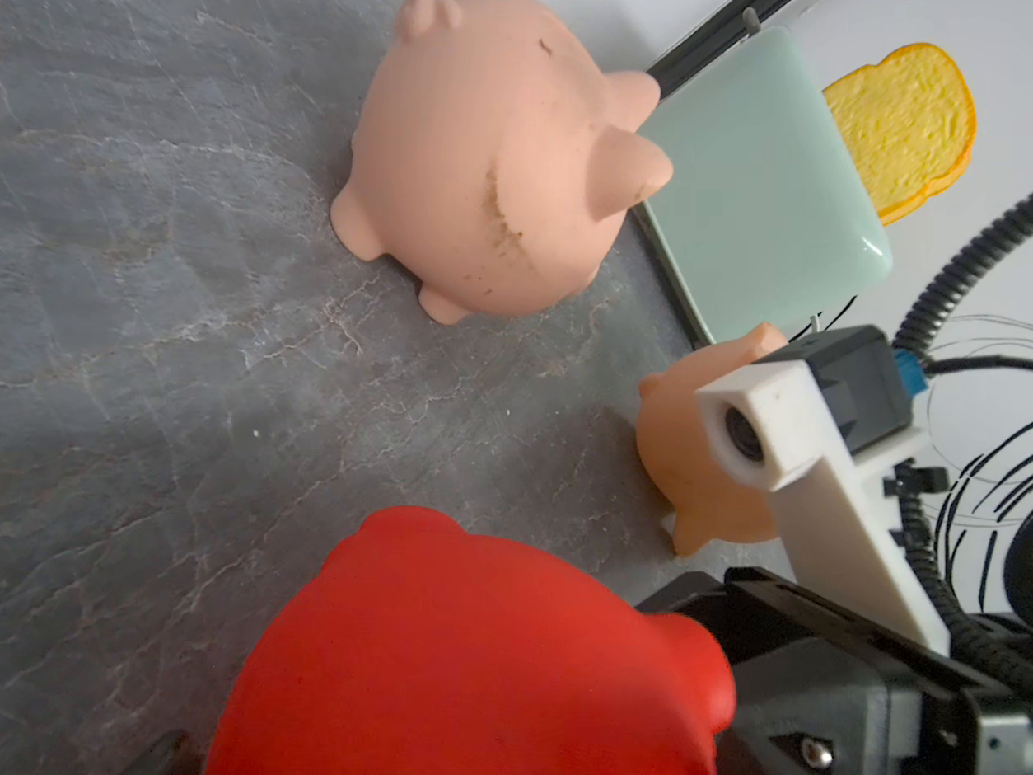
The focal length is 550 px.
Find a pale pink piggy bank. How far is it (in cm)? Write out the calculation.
Pixel: (505, 164)
Endpoints: (371, 84), (611, 244)
Apparent span = √((611 − 371)² + (244 − 84)²) = 288 px
Real span ≈ 10.5 cm
Distance = focal length × real span / apparent span = 550 × 10.5 / 288 = 20.1 cm
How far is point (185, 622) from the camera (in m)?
0.139
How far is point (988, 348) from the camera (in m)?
0.551
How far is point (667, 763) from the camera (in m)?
0.087
